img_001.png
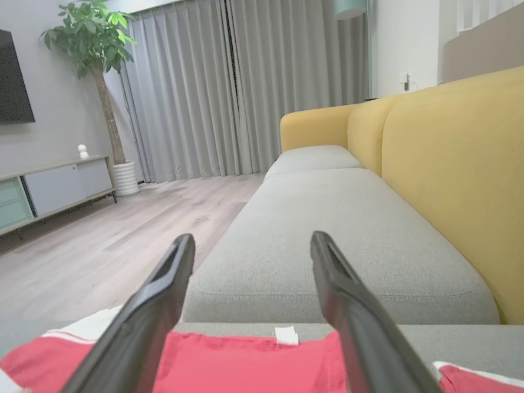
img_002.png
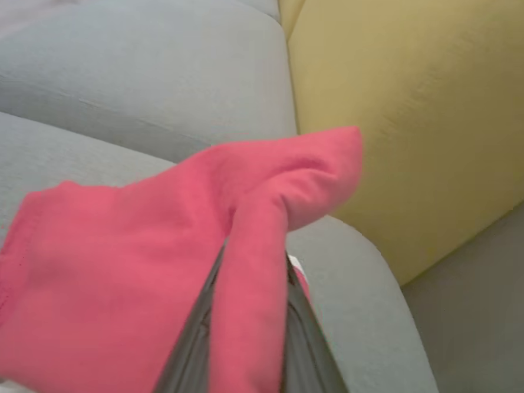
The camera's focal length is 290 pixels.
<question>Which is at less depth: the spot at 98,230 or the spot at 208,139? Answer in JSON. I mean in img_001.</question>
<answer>{"result": "spot at 98,230"}</answer>
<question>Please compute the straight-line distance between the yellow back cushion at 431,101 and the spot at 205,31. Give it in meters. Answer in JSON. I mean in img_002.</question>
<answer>{"result_m": 0.61}</answer>
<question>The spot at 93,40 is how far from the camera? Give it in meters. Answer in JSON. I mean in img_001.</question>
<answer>{"result_m": 2.83}</answer>
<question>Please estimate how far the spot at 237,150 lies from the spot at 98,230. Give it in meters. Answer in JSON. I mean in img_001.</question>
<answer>{"result_m": 2.07}</answer>
